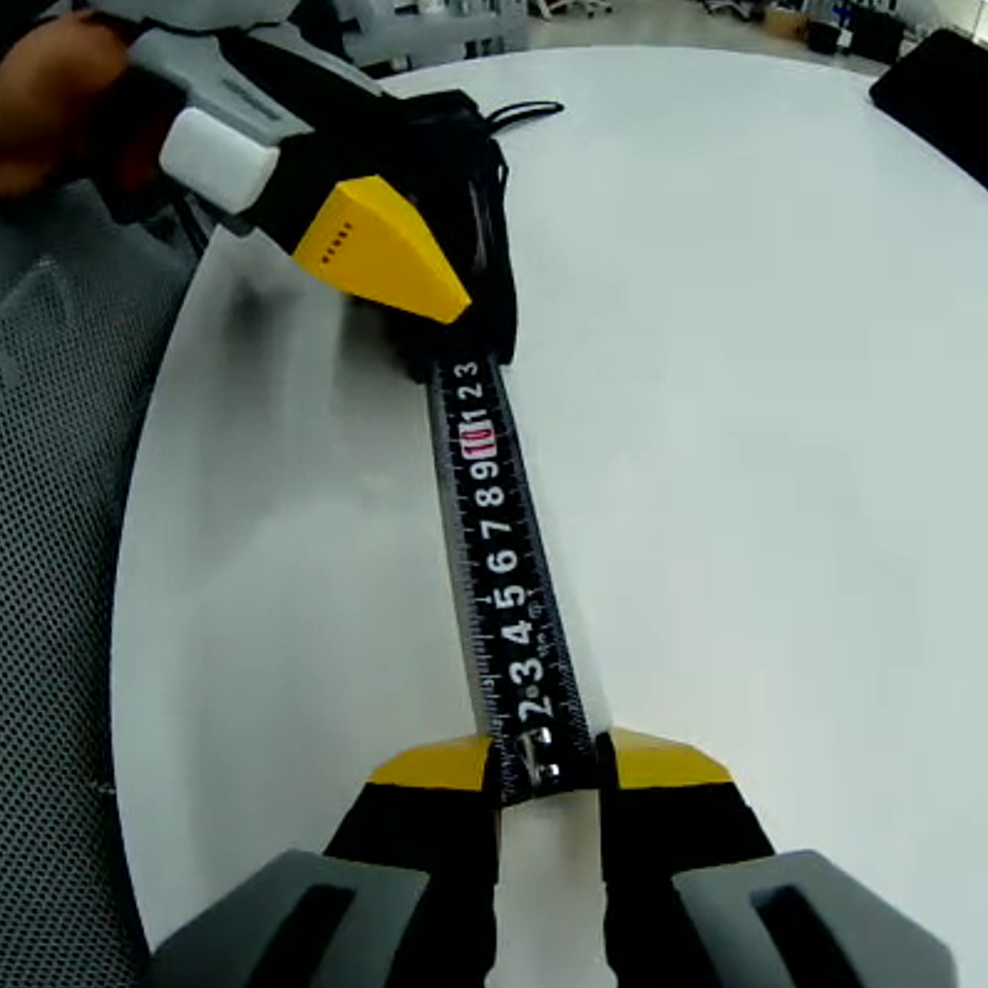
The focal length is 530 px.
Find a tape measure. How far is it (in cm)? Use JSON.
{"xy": [532, 716], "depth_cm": 11.3}
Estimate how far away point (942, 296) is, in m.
0.198
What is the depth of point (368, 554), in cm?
15.3
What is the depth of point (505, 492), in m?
0.143
